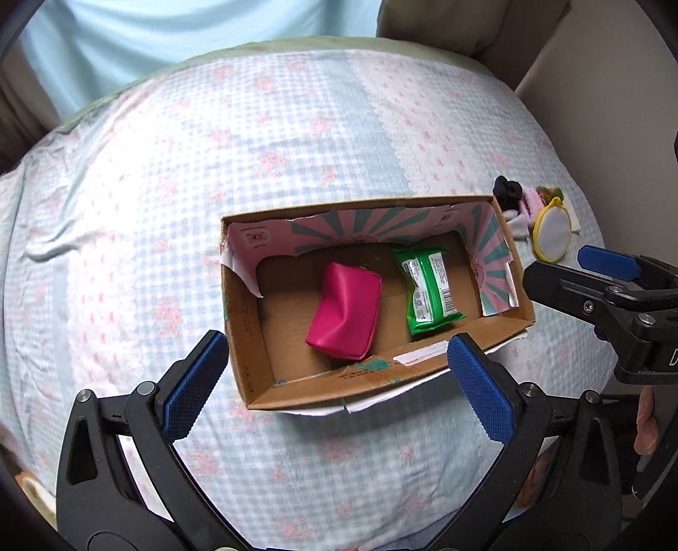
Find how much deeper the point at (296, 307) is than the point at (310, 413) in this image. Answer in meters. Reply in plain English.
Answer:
Taking the point at (310, 413) as the reference, the point at (296, 307) is farther away by 0.116 m.
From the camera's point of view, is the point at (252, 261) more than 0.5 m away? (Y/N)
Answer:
N.
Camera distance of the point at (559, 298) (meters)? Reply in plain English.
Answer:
In camera coordinates, the point at (559, 298) has a depth of 0.081 m.
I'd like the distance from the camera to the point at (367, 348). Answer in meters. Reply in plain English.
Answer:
The distance from the camera to the point at (367, 348) is 0.271 m.
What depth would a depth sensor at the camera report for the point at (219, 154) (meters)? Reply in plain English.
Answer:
In camera coordinates, the point at (219, 154) has a depth of 0.360 m.
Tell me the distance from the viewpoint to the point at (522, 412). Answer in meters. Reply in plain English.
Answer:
The point at (522, 412) is at a depth of 0.056 m.
